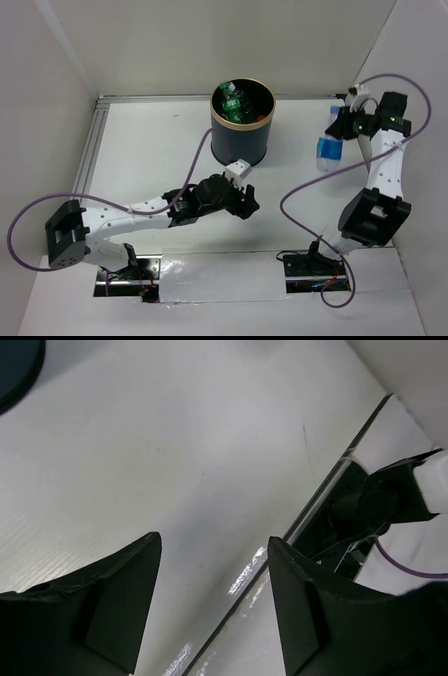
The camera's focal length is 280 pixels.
(1) How far is the mount near [381, 504] in front of your fingers, counting only the gripper's forward direction? Answer in a sentence.
Solution: Depth-wise, along the approach, the mount near [381, 504] lies in front of the fingers by 11.3 cm.
(2) The mount near [381, 504], left of the hand or right of it? Answer in a sentence.
Solution: Relative to the gripper, the mount near [381, 504] is on the right.
